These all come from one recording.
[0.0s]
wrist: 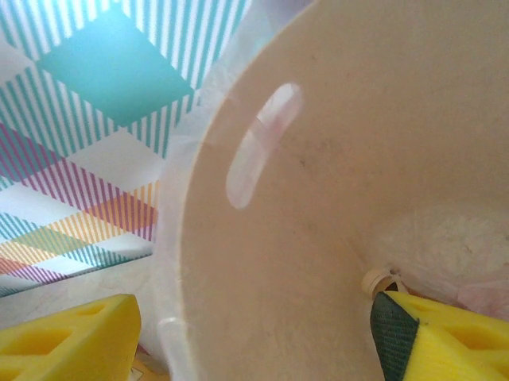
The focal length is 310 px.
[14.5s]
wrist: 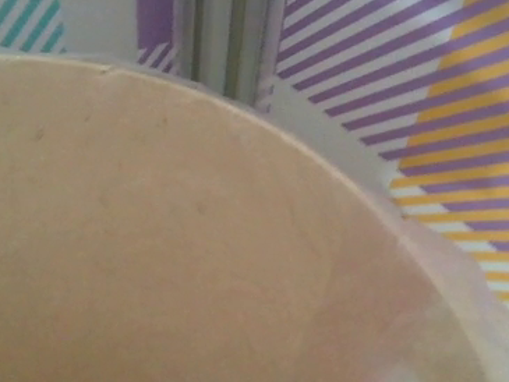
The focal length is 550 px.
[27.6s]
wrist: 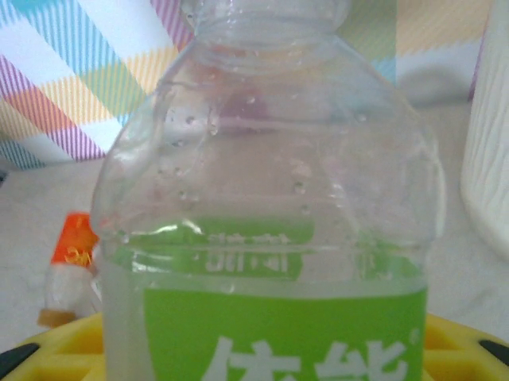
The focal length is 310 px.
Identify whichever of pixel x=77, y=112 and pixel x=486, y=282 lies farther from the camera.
pixel x=77, y=112
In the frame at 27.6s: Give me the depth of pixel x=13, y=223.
about 59.2 centimetres
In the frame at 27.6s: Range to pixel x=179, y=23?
about 37.5 centimetres
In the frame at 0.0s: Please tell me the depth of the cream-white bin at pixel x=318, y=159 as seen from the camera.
about 24.4 centimetres
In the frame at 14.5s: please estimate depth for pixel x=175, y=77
about 31.1 centimetres
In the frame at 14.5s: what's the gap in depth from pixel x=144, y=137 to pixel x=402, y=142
about 4.4 centimetres
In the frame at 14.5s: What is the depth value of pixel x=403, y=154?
about 24.7 centimetres
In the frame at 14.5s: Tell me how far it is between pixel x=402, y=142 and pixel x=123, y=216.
about 12.5 centimetres
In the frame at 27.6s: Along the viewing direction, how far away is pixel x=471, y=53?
about 35.6 centimetres
